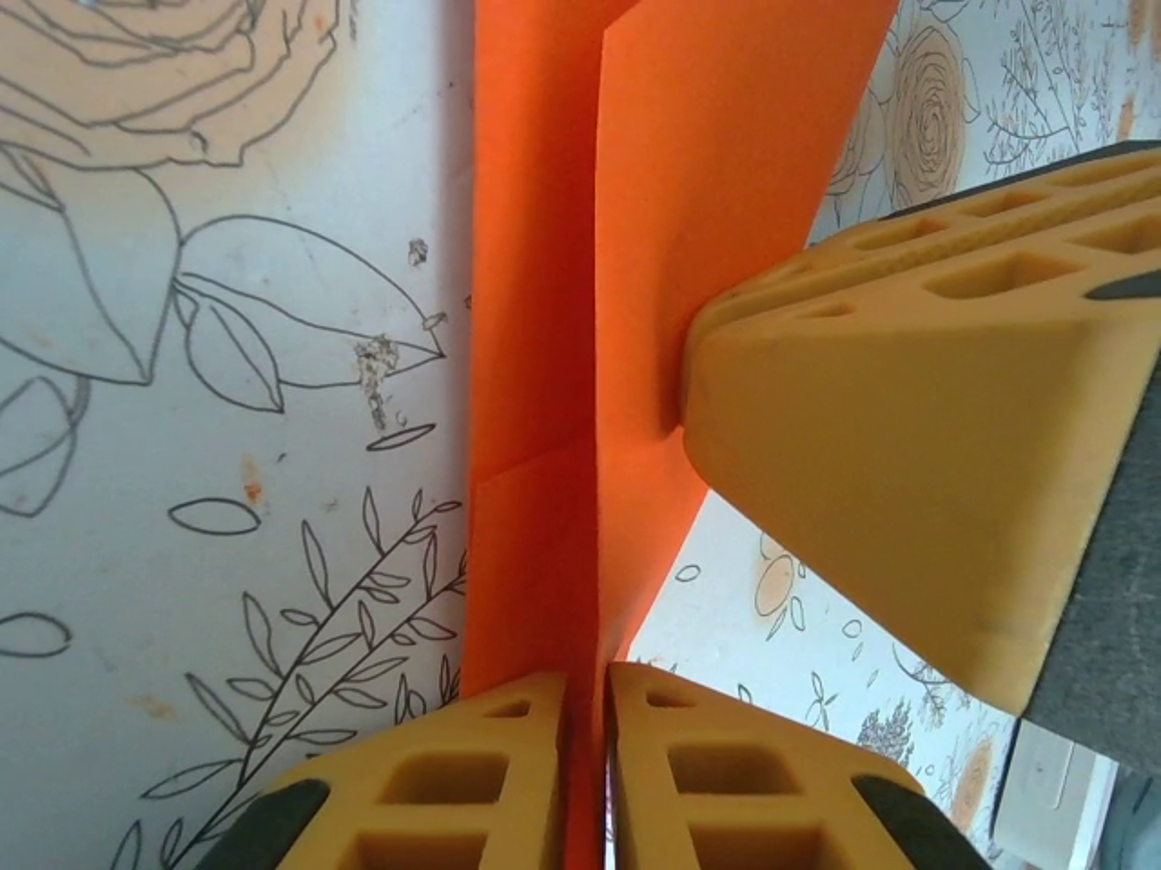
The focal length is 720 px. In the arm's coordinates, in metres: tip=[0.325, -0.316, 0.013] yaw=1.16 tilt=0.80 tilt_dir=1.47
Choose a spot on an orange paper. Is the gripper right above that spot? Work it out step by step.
Orange paper: pixel (546, 363)
Spot straight below the gripper: (587, 701)
Error right in the image ≈ -0.004 m
Error up in the image ≈ 0.045 m
Image right, in the arm's axes = (cos(yaw), sin(yaw)) = (cos(1.16), sin(1.16)) = (0.399, 0.917)
Image up, in the arm's axes = (-sin(yaw), cos(yaw)) = (-0.917, 0.399)
Move = error right × image right + error up × image up = -0.004 × (0.399, 0.917) + 0.045 × (-0.917, 0.399) = (-0.043, 0.014) m
Goal = tip + move = (0.325, -0.316) + (-0.043, 0.014) = (0.282, -0.302) m
Distance to move = √((-0.043)² + 0.014²) = 0.045 m
Lined up (within 0.02 m)? 0.045 ≥ 0.02, so no
